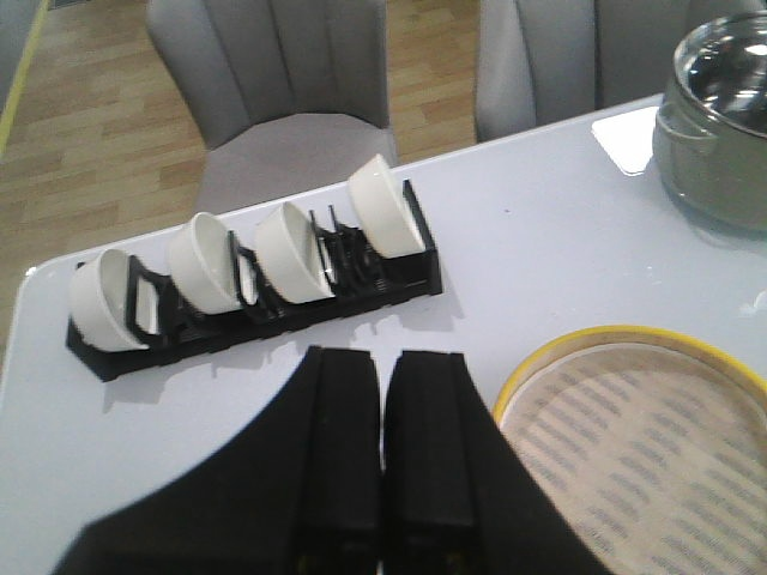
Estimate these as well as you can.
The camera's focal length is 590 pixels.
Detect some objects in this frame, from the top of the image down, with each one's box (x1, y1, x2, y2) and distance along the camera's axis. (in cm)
1. gray chair: [147, 0, 397, 213], 144.9 cm
2. gray chair: [475, 0, 763, 141], 94.5 cm
3. stainless steel pot: [653, 11, 767, 230], 60.8 cm
4. white cup: [348, 155, 425, 258], 59.8 cm
5. black dish rack: [66, 181, 442, 381], 68.2 cm
6. white cup: [254, 202, 333, 303], 60.2 cm
7. white cup: [167, 212, 241, 315], 61.1 cm
8. white cup: [68, 249, 157, 352], 60.8 cm
9. round tray with yellow rim: [494, 326, 767, 575], 45.1 cm

